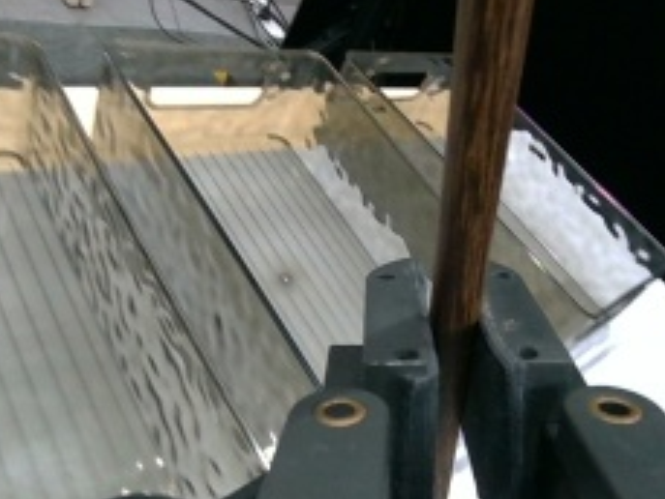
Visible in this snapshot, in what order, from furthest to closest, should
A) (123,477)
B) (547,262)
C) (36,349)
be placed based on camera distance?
1. (547,262)
2. (36,349)
3. (123,477)

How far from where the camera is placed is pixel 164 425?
0.912ft

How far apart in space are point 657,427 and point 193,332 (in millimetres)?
206

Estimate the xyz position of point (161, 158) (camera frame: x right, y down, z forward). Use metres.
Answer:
(-0.084, -0.045, 0.324)

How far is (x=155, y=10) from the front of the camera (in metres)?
1.761

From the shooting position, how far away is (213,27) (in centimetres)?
182.3

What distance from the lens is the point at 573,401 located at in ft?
0.230

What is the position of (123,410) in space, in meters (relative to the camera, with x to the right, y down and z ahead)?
(-0.095, 0.074, 0.294)

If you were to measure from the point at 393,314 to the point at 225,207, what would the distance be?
13.13 inches

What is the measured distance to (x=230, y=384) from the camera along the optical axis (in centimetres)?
30.7

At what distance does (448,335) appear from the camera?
3.46 inches

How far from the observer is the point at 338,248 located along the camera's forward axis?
431 mm

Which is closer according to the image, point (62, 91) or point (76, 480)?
point (76, 480)

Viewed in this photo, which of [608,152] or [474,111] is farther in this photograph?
[608,152]

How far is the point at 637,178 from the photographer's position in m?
1.122

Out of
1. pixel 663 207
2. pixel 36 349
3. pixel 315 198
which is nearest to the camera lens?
pixel 36 349

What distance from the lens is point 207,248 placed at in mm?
303

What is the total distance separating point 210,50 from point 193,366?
8.84 inches

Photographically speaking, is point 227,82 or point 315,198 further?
point 315,198

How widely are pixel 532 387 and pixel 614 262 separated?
46.7cm

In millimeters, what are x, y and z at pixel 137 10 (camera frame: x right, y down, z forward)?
(-508, -631, 1725)

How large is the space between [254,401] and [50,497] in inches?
3.49

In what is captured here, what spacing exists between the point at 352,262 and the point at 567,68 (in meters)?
0.940
